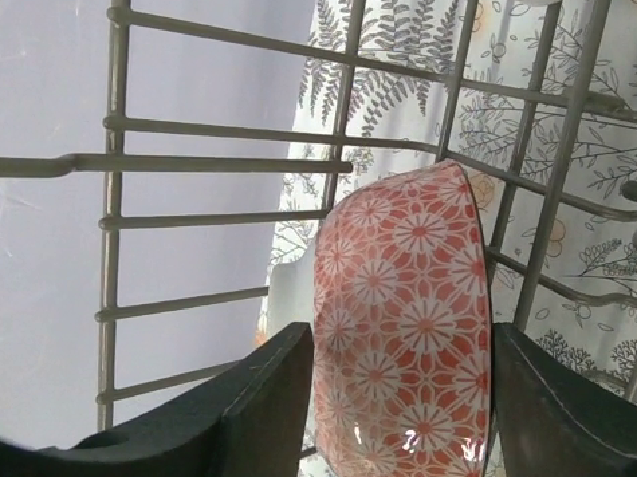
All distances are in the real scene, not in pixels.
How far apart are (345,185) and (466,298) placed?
0.702 feet

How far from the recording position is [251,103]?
41.3cm

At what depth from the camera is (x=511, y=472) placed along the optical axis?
0.355ft

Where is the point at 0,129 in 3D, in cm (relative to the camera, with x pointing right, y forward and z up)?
(-16.7, 33.8, 5.8)

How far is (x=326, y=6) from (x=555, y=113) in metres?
0.171

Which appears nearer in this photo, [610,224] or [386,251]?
[386,251]

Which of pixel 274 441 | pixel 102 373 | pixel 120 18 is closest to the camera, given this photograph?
pixel 274 441

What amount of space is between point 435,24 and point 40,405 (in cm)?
34.8

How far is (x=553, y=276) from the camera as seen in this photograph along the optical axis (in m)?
0.237

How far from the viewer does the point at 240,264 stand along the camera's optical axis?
456 millimetres

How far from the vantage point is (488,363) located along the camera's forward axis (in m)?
0.129

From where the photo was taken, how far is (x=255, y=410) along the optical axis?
9.0 cm

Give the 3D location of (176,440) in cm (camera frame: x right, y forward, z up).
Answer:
(-1.7, 7.3, -2.5)

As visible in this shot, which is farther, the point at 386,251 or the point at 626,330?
the point at 626,330

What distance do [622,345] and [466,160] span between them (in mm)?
109

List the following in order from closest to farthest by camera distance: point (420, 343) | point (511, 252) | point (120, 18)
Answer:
point (420, 343)
point (120, 18)
point (511, 252)

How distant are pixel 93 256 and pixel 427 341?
1.015ft

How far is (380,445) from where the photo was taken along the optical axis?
138 millimetres

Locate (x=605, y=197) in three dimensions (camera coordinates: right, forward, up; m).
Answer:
(0.115, 0.217, 0.017)

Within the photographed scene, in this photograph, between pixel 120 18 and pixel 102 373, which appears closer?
pixel 120 18

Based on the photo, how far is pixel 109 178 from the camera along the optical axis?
6.91 inches

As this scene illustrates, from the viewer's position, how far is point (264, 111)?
1.368ft

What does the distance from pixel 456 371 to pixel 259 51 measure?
321mm
